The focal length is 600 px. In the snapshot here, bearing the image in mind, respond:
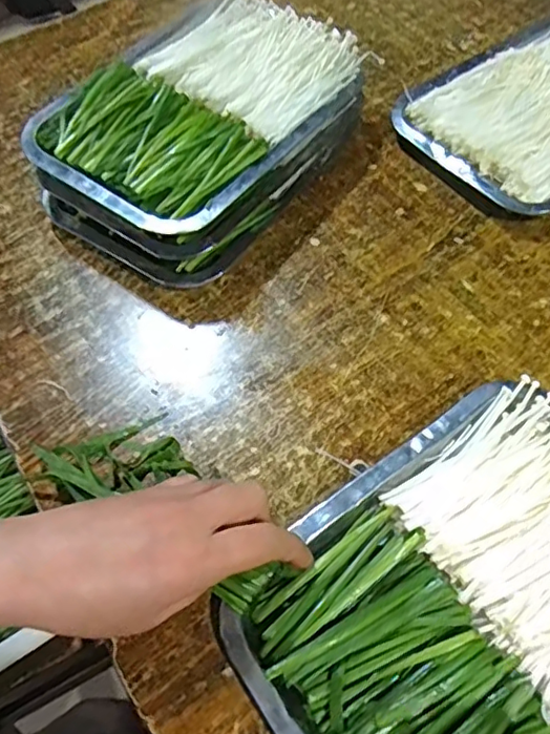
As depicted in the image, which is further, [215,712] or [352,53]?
[352,53]

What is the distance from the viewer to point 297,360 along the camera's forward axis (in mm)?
433

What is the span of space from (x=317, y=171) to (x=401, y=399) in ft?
0.730

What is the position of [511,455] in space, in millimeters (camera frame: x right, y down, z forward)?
(147, 55, 369)

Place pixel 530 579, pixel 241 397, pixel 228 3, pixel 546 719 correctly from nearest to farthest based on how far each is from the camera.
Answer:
pixel 546 719, pixel 530 579, pixel 241 397, pixel 228 3

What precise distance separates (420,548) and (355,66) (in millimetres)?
388

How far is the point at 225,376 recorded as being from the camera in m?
0.431

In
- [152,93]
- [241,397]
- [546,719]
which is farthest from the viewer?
[152,93]

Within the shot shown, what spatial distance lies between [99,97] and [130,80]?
0.031 metres

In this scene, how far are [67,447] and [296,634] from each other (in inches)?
7.76

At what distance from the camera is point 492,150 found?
19.29 inches

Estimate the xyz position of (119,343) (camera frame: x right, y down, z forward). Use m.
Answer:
(-0.117, -0.017, 0.456)

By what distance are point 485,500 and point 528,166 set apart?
0.280 metres

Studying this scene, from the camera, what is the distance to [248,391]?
1.388 feet

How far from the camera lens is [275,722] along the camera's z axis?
30.9cm

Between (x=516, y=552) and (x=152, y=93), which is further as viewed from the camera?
(x=152, y=93)

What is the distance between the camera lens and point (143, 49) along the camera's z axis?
1.680ft

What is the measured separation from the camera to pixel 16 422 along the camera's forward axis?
0.430 meters

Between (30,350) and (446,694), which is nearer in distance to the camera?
(446,694)

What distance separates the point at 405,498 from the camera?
1.187 feet

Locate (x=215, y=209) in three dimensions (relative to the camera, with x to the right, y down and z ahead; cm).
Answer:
(-4.2, -11.3, 43.3)

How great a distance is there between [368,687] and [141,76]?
0.472 meters

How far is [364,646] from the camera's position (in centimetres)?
32.3
